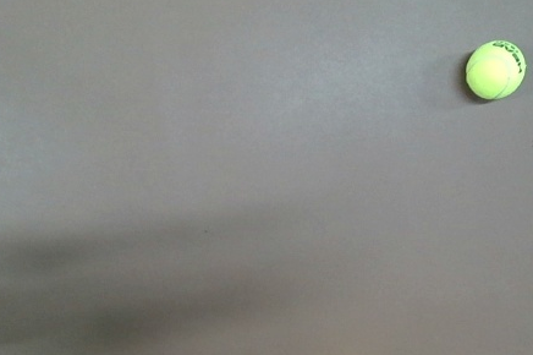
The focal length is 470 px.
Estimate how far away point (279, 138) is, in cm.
60.9
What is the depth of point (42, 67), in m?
0.58
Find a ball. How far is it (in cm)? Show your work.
Position in the image: (496, 65)
Endpoints: (476, 50), (515, 89)
Size in pixels = √((515 - 476)² + (89 - 50)²) = 55 px
True size ≈ 6.6 cm
Depth = focal length · true size / size in pixels = 470 · 6.6 / 55 = 56.4 cm
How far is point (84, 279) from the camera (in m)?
0.64
